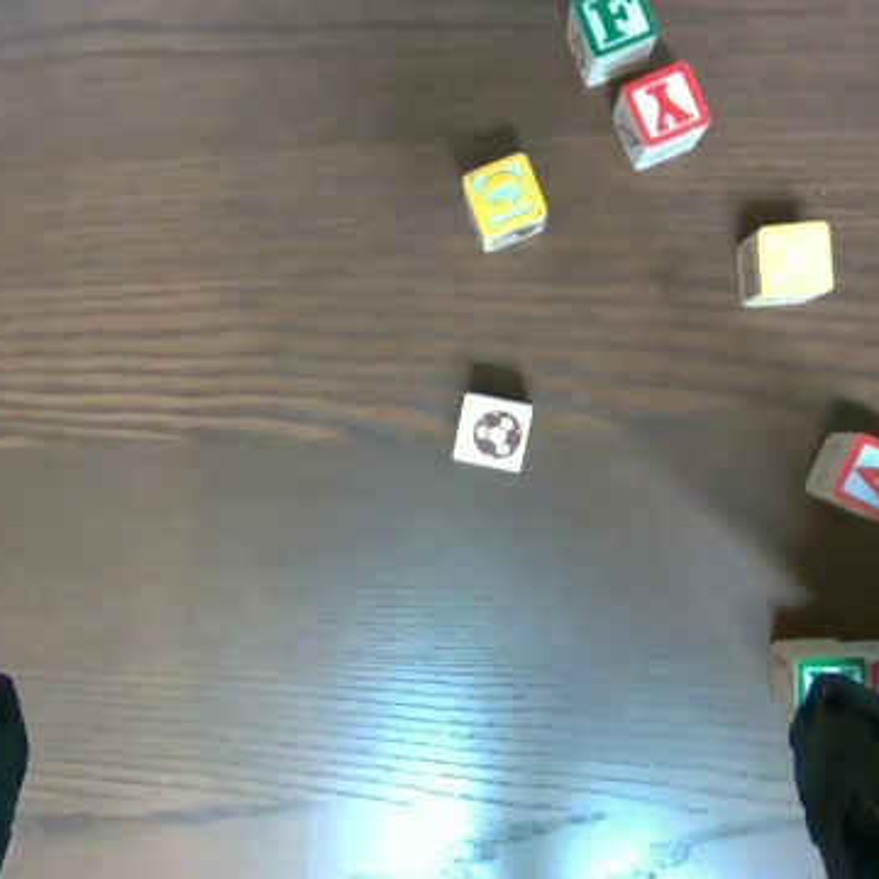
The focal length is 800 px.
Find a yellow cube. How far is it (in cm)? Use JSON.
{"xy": [506, 203], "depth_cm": 35.1}
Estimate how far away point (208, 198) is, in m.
0.399
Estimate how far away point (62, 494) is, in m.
0.408
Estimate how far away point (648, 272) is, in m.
0.374
